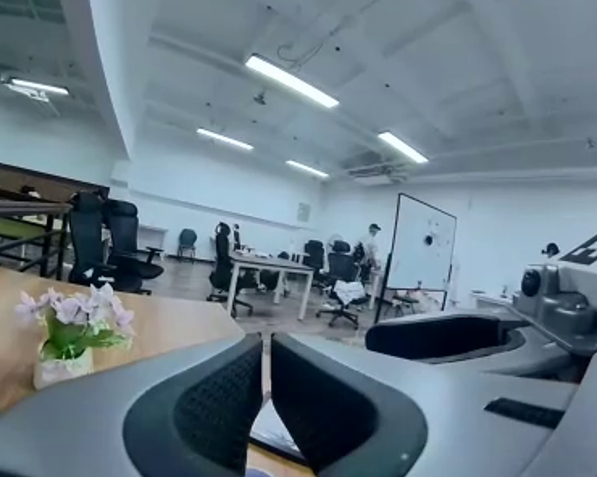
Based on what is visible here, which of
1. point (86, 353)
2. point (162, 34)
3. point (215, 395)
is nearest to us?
point (215, 395)

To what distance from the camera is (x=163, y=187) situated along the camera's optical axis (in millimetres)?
4965

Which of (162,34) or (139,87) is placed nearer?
(162,34)

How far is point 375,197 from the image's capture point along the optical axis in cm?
594.7

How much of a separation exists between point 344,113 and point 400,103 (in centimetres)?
100.2

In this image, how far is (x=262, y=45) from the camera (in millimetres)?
2686

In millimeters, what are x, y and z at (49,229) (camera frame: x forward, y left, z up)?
(1511, 2197, 35)

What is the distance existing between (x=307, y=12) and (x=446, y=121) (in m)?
3.14

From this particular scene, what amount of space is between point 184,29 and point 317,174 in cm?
440.9

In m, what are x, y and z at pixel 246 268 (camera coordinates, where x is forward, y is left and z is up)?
(3.107, 0.674, -0.394)

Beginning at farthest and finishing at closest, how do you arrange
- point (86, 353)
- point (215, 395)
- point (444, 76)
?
point (444, 76)
point (86, 353)
point (215, 395)

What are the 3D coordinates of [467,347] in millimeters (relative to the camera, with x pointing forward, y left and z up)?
(161, -126, -81)

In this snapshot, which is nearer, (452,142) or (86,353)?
(86,353)

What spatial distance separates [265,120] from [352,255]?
3248 millimetres

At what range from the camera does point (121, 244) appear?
231.8 centimetres

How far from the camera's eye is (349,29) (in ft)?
7.86

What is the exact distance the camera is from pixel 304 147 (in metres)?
5.86

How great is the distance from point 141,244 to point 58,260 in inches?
143.87

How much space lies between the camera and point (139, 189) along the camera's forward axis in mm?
4724

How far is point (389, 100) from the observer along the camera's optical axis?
365.2cm

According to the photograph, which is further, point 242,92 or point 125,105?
point 242,92

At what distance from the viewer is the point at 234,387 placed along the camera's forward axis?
0.272ft

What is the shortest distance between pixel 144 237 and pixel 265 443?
5790 millimetres
